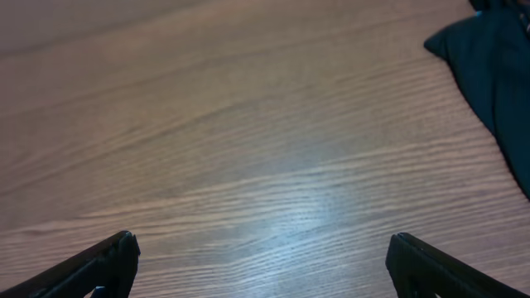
The gap between the jaw tips and the dark garment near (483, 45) is about 40.7 centimeters.
